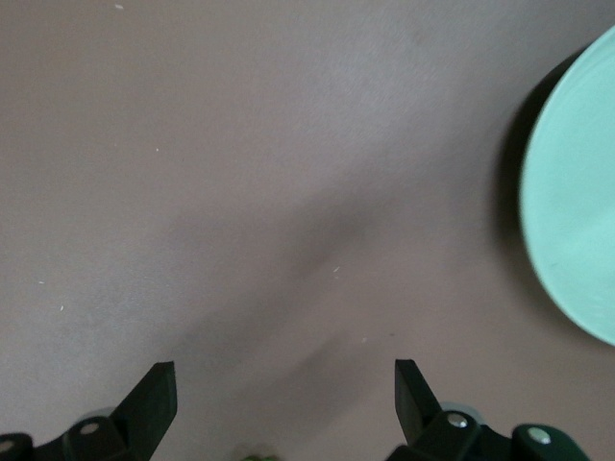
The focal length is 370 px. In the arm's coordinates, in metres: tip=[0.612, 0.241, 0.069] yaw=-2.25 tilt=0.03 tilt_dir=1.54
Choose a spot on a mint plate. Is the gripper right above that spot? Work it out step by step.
Mint plate: at (578, 240)
Spot straight below the gripper: (294, 310)
Offset right in the image: about 0.173 m
Offset up in the image: about 0.043 m
Image right, in the arm's axes = (cos(yaw), sin(yaw)) = (cos(-2.25), sin(-2.25)) = (-0.628, -0.778)
Image up, in the arm's axes = (-sin(yaw), cos(yaw)) = (0.778, -0.628)
Move = offset right * image right + offset up * image up = 0.173 * (-0.628, -0.778) + 0.043 * (0.778, -0.628) = (-0.075, -0.162) m
Goal = tip + move = (0.612, 0.241) + (-0.075, -0.162) = (0.537, 0.079) m
Distance to move = sqrt((-0.075)^2 + (-0.162)^2) = 0.179 m
Lined up (within 0.02 m)? 0.179 >= 0.02, so no
